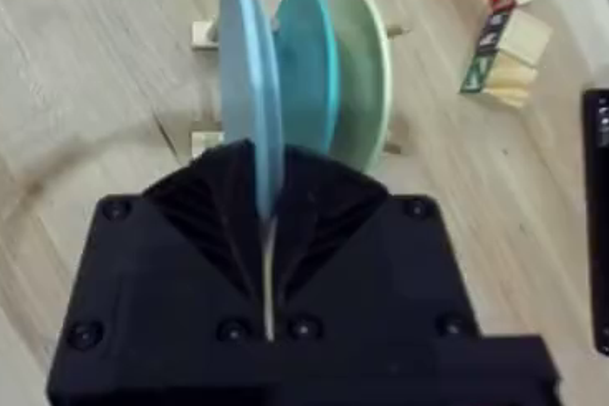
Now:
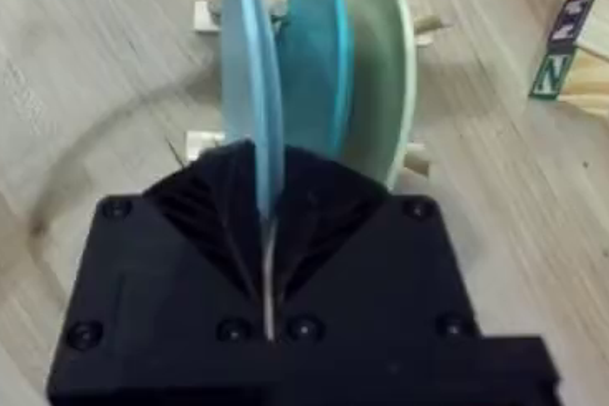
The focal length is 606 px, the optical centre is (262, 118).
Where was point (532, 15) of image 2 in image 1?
[462, 24]
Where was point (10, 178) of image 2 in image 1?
[11, 142]
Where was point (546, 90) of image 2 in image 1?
[474, 85]
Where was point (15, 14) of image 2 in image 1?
out of view
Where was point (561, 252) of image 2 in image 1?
[485, 226]
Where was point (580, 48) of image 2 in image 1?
[500, 51]
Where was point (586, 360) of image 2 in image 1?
[504, 320]
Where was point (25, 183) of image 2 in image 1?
[24, 147]
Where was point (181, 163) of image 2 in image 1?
[164, 135]
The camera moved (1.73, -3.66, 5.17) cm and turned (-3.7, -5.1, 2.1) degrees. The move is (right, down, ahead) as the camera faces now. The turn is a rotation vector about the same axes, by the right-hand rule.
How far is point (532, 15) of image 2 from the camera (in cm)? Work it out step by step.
Same point in image 1: (462, 24)
Lens distortion: small
Corrected for the turn = (462, 24) rotated by (3.7, 5.1, -2.1) degrees = (522, -29)
Disparity in y = -29 - 15 = -44 px
Pixels from centre = -29 - 118 = -147 px
Depth = (focal length * move down - pixels from centre * move ahead) / disparity = (606 * (-3.66) - (-147) * 5.17) / (-44) = (-2217.96 - (-759.99)) / (-44) = -1457.97 / (-44) = 33.1 cm
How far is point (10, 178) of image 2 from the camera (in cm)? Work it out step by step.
Same point in image 1: (11, 142)
Lens distortion: small
Corrected for the turn = (11, 142) rotated by (3.7, 5.1, -2.1) degrees = (73, 111)
Disparity in y = 111 - 178 = -67 px
Pixels from centre = 111 - 118 = -7 px
Depth = (focal length * move down - pixels from centre * move ahead) / disparity = (606 * (-3.66) - (-7) * 5.17) / (-67) = (-2217.96 - (-36.19)) / (-67) = -2181.77 / (-67) = 32.6 cm
